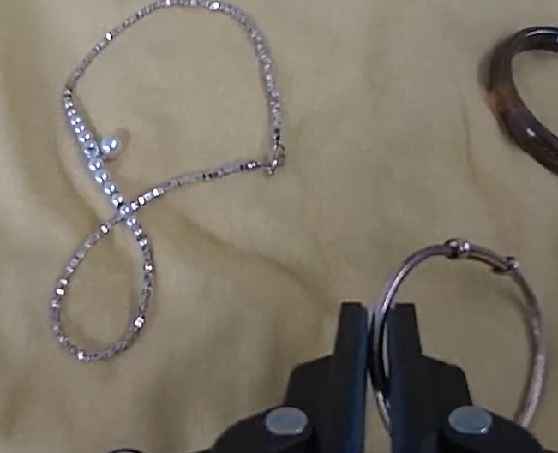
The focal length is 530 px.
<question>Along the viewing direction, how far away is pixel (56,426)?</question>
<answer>5.3 inches</answer>
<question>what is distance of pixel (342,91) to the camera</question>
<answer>7.4 inches</answer>
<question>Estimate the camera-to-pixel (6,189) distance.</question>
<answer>6.6 inches</answer>
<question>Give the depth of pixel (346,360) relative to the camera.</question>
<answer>3.9 inches</answer>
